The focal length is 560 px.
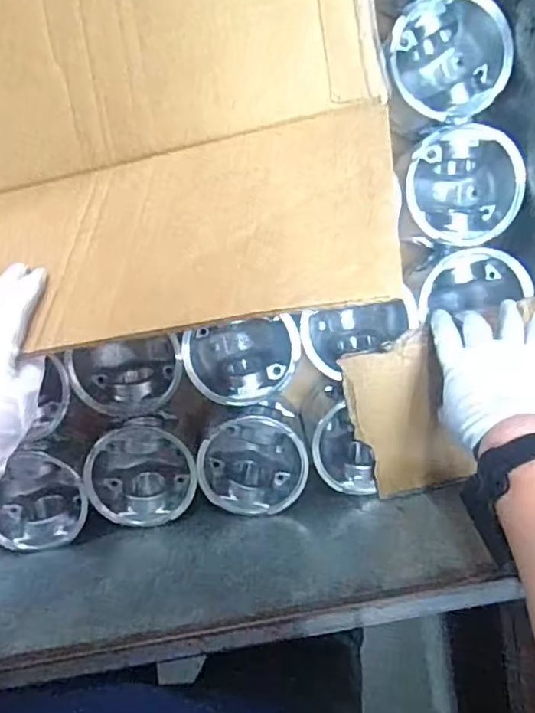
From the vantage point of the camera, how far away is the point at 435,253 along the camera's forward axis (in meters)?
0.605

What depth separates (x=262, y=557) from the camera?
527 millimetres

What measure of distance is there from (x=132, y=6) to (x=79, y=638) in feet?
1.664

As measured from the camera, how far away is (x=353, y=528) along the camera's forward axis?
0.551 meters

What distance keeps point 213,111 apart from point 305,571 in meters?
0.392

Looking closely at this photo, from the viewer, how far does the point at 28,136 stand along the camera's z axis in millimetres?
483

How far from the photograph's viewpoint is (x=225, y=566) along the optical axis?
20.51 inches

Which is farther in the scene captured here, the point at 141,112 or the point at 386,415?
the point at 386,415

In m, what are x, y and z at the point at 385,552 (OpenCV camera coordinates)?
(0.104, 0.173, 0.498)

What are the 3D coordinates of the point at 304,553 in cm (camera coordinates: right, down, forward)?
(3.4, 18.2, 52.2)

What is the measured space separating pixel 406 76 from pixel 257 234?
35.6 centimetres

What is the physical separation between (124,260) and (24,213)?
0.476 feet

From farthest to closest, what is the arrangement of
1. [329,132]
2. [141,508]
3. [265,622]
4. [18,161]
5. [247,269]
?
[141,508], [18,161], [265,622], [329,132], [247,269]

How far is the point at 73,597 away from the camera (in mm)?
515

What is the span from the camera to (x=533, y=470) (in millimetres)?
359

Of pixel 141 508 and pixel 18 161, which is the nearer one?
pixel 18 161

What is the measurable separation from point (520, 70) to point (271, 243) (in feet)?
1.160

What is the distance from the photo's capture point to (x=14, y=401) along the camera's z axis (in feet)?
1.146

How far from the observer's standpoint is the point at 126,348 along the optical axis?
0.621 metres

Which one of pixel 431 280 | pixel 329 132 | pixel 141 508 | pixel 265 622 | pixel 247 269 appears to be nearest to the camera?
pixel 247 269

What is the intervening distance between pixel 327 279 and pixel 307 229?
0.048 m

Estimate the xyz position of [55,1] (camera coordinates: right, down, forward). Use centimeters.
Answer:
(-17.3, -28.9, 45.9)

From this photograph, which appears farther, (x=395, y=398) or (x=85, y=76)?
(x=395, y=398)
